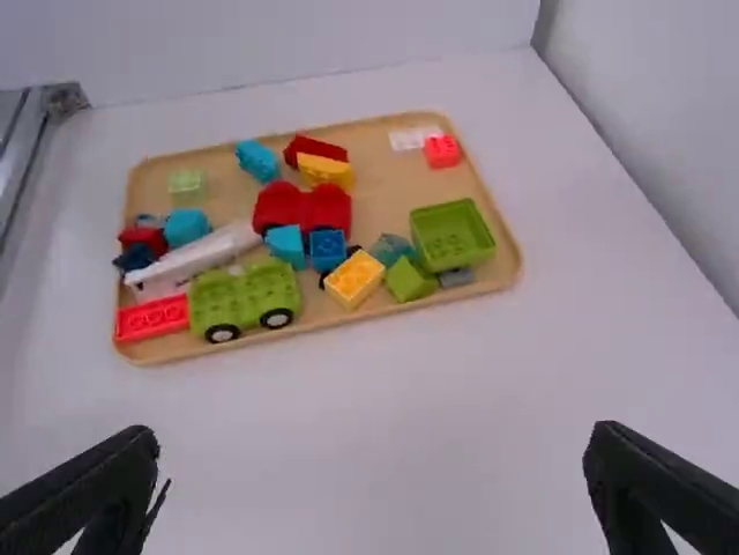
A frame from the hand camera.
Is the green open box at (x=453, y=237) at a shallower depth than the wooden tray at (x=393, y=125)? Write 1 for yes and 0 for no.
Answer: 1
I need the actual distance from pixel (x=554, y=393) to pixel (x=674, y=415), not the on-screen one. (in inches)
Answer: My estimate is 3.6 inches.
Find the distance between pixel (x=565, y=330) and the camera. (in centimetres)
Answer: 39.9 centimetres or so.
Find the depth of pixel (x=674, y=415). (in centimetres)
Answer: Close to 35.4 centimetres.
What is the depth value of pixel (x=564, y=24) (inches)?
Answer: Looks like 24.3 inches.
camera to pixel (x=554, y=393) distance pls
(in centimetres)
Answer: Somewhere near 36.7 centimetres.
